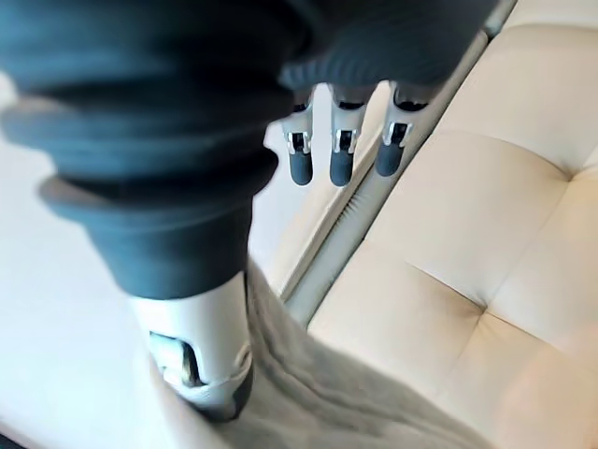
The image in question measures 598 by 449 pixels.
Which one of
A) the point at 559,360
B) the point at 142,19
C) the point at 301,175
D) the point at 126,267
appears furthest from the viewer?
the point at 559,360

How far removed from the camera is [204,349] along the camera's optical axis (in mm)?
79

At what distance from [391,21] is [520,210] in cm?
43.3

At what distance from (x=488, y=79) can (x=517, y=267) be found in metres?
0.290

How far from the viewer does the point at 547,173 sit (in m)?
0.380

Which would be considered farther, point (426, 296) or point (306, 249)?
point (306, 249)

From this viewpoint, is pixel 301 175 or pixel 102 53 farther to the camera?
pixel 301 175

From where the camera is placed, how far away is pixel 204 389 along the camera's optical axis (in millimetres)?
83

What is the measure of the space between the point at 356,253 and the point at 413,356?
176 mm

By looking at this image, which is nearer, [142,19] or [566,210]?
[142,19]

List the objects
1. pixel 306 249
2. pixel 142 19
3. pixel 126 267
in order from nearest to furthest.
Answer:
pixel 142 19
pixel 126 267
pixel 306 249

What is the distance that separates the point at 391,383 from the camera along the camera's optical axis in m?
0.119

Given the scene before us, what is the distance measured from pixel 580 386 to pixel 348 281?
11.58 inches

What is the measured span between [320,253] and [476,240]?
0.226 metres

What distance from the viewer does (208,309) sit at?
7.4 centimetres

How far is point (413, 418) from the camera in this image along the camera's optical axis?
0.373 ft

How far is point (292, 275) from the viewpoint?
0.508 meters

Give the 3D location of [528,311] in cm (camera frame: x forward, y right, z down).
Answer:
(35.8, 29.5, 8.8)

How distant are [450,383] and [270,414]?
0.378 m

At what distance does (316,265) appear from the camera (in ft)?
1.659

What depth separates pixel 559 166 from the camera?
376 millimetres

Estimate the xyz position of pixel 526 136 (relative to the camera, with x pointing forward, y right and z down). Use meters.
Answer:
(0.400, 0.328, -0.139)

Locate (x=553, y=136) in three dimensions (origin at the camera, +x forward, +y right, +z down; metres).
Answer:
(0.386, 0.354, -0.135)
